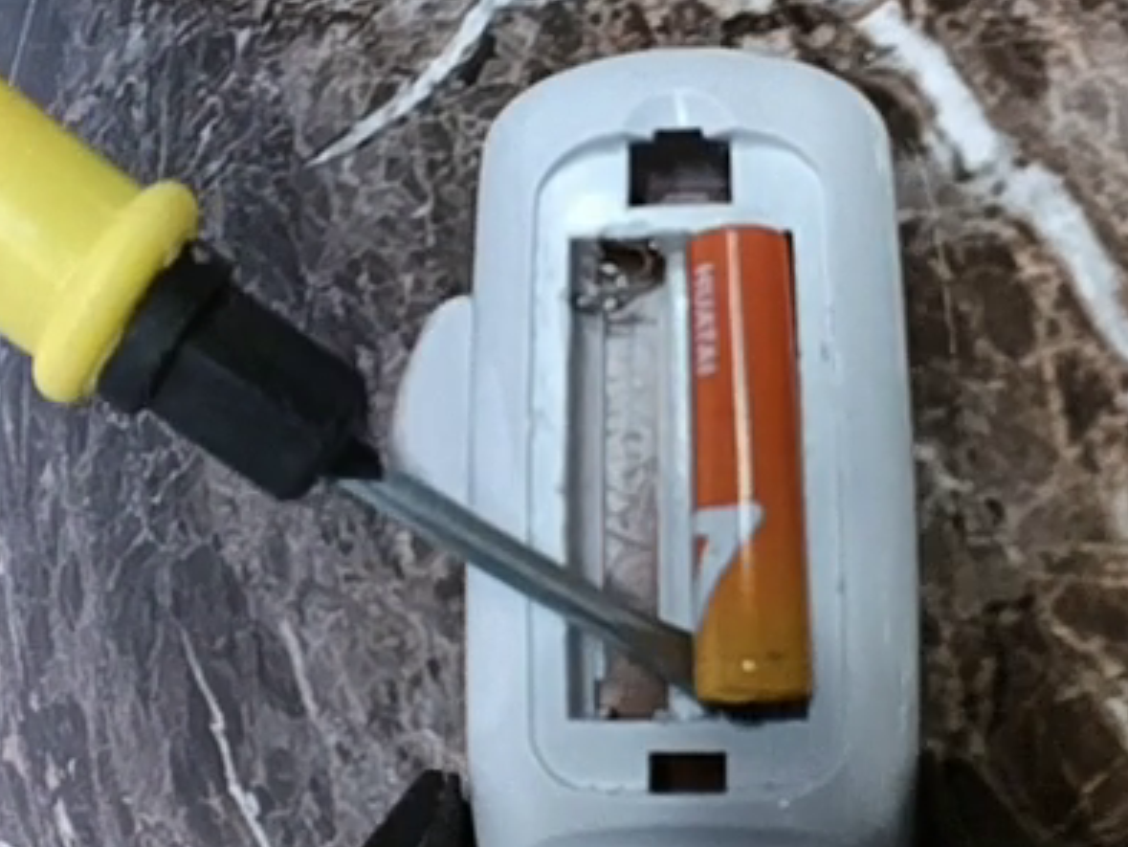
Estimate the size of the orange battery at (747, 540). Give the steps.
Actual size ~ 4.4 cm
Edges: (735, 227), (755, 709)
Size in pixels = sqrt((755 - 735)**2 + (709 - 227)**2) = 482 px
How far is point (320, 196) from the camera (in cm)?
16.2
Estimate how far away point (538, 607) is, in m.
0.09
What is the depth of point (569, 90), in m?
0.10
